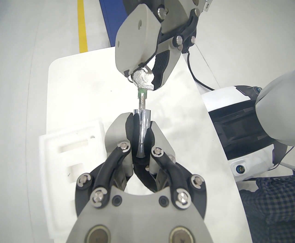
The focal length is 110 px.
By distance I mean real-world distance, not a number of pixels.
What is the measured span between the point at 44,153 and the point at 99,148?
179 millimetres

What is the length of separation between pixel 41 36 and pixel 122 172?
224.8 cm

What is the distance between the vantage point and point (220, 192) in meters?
0.327

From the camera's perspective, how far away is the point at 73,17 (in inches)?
58.09

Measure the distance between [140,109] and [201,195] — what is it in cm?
8.3

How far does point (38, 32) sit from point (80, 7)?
74.6cm

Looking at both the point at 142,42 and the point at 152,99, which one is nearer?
the point at 142,42

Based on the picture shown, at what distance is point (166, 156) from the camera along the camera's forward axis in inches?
3.21

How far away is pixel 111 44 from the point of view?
1.020 meters

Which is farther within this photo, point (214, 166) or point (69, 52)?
point (69, 52)

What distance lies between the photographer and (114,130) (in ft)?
0.340

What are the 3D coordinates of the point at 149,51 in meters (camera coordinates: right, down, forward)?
(0.006, -0.053, 0.079)

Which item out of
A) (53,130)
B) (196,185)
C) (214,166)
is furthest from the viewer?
(53,130)

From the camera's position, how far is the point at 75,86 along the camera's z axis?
441 millimetres

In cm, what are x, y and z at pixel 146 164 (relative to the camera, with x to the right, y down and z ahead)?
(0.5, 4.1, 10.8)

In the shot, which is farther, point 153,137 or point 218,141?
point 218,141

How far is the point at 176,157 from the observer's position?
36.2cm

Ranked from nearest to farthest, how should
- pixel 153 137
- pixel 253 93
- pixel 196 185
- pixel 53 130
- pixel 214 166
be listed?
1. pixel 196 185
2. pixel 153 137
3. pixel 214 166
4. pixel 53 130
5. pixel 253 93

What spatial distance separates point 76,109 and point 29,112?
3.597ft

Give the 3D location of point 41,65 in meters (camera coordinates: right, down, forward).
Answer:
(-1.185, -0.686, 1.222)

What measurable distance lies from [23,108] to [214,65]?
2148mm

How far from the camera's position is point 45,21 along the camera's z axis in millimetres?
1477

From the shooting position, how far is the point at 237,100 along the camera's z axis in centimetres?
70.2
